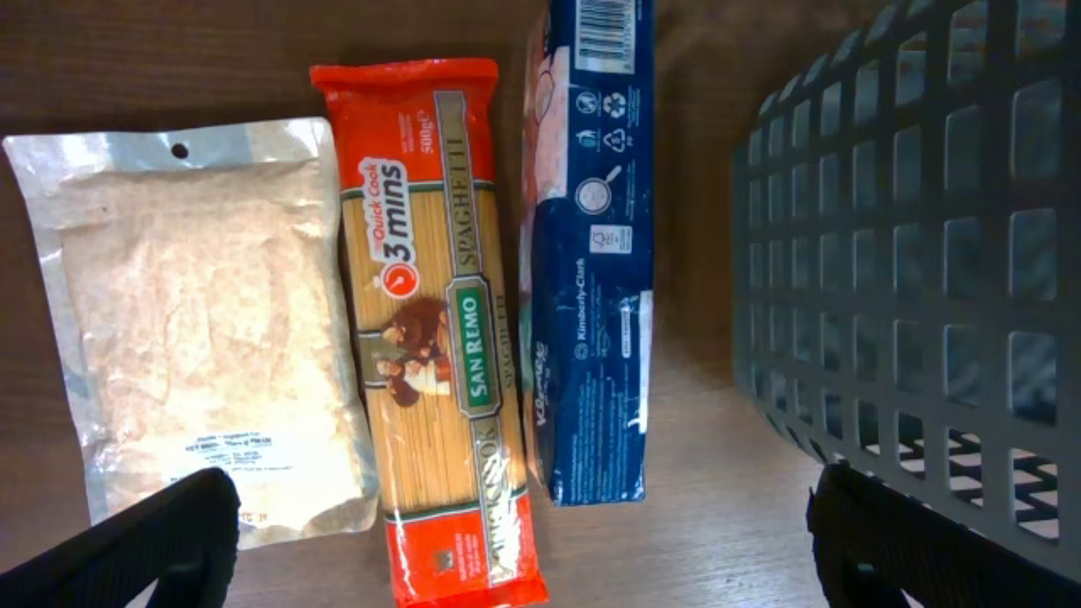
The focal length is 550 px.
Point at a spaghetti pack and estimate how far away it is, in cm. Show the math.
Location: (407, 107)
Edge pixels: (359, 341), (507, 327)
Apparent span = sqrt((507 - 359)^2 + (341 - 327)^2) = 149 px
Actual span ≈ 8.2 cm
Distance = focal length * actual span / apparent span = 550 * 8.2 / 149 = 30.3 cm
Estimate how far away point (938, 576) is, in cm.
7.0
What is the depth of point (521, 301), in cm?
32.0
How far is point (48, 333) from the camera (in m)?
0.291
